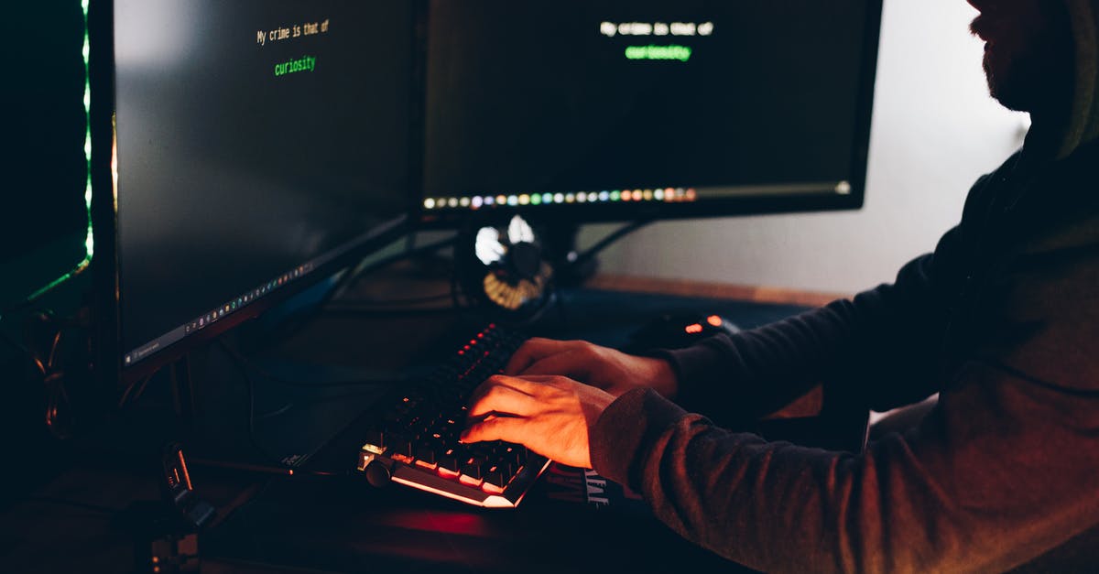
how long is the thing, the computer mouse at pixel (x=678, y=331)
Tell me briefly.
The span of the computer mouse at pixel (x=678, y=331) along its longest direction is 0.14 m.
